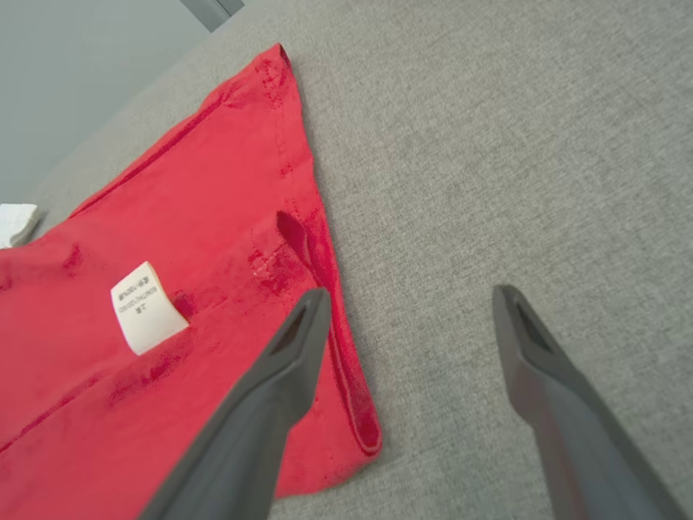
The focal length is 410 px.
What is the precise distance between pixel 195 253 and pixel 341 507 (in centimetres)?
13.0

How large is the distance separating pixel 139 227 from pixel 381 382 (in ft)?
0.578

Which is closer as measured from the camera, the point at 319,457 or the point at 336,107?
the point at 319,457

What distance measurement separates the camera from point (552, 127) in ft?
0.428

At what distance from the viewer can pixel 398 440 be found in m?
0.124

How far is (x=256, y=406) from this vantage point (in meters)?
0.074

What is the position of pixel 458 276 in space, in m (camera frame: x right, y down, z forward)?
(0.036, 0.005, 0.129)

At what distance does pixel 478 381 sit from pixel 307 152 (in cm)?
12.3

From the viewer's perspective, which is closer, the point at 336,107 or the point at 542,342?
the point at 542,342

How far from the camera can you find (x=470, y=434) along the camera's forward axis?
0.113 m

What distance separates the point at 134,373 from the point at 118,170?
0.174 meters

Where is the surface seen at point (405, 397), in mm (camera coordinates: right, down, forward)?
(19, 43, 127)

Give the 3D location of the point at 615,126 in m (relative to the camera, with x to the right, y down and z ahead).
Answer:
(0.084, -0.042, 0.119)

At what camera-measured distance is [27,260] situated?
284 millimetres

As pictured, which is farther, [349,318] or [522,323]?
[349,318]

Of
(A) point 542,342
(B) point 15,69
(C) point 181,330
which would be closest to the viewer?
(A) point 542,342

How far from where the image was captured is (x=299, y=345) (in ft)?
0.285

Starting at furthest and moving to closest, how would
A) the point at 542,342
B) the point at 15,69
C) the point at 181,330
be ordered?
the point at 15,69 → the point at 181,330 → the point at 542,342

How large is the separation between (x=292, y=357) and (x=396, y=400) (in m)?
0.057

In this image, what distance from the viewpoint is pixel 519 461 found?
0.105 metres

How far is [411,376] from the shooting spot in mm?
127

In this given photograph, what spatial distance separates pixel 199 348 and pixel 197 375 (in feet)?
0.036

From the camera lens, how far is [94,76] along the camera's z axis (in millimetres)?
682
